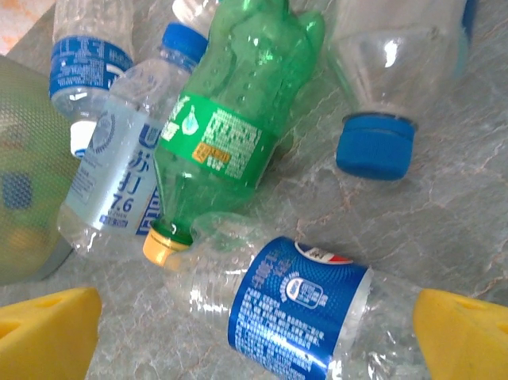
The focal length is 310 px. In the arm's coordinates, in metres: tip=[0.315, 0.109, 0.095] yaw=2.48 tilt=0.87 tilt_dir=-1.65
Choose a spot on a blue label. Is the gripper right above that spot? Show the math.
Blue label: pixel (301, 305)
Spot straight below the gripper: (296, 296)
Gap right in the picture ≈ 0.002 m
Gap up in the picture ≈ -0.004 m
Picture right, in the arm's axes = (cos(yaw), sin(yaw)) = (cos(2.48), sin(2.48)) = (-0.789, 0.614)
Picture up, in the arm's axes = (-sin(yaw), cos(yaw)) = (-0.614, -0.789)
Move = gap right · picture right + gap up · picture up = 0.002 · (-0.789, 0.614) + (-0.004) · (-0.614, -0.789) = (0.001, 0.004) m
Target = tip + move = (0.315, 0.109) + (0.001, 0.004) = (0.316, 0.113) m
Distance to move = √(0.001² + 0.004²) = 0.004 m
Lined up (within 0.02 m)? 0.004 < 0.02, so yes
